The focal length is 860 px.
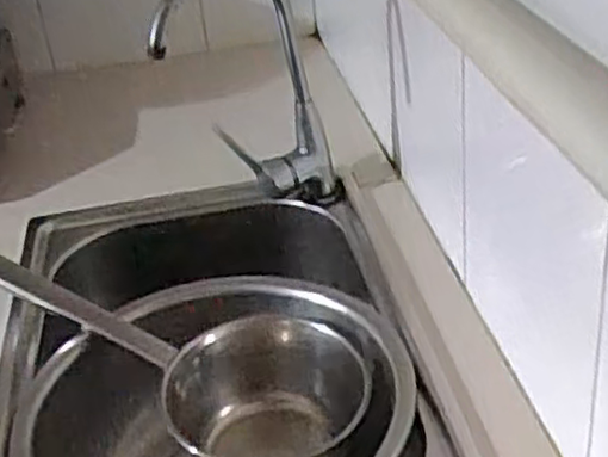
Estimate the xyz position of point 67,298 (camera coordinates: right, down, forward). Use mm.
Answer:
(-216, 64, 783)

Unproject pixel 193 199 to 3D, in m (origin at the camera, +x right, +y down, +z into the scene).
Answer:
(-0.124, -0.032, 0.963)

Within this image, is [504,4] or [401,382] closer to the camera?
[504,4]

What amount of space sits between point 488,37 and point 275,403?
1.379 ft

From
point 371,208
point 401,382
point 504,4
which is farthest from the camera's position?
point 371,208

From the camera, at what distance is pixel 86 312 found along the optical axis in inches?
30.81

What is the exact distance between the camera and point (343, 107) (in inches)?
54.24

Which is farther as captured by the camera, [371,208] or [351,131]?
[351,131]

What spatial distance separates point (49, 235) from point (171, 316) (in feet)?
0.635

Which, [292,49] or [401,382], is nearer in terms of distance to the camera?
[401,382]

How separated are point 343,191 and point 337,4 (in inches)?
16.07

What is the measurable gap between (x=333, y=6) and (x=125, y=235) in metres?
0.509

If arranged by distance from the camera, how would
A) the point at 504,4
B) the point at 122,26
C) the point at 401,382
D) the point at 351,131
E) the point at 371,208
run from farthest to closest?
1. the point at 351,131
2. the point at 122,26
3. the point at 371,208
4. the point at 401,382
5. the point at 504,4

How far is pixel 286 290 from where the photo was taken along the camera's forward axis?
0.834 m

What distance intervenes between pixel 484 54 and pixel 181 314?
43.0 centimetres

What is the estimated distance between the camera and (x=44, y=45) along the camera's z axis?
45.10 inches

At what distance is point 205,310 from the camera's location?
0.849m

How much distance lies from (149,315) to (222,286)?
76 mm

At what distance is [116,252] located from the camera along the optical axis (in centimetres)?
95.2

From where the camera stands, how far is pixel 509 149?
73.9 cm

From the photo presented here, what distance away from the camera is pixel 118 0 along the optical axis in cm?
109.1

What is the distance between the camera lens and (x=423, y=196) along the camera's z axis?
37.84 inches

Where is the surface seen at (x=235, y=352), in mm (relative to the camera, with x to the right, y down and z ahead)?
(-66, 118, 827)
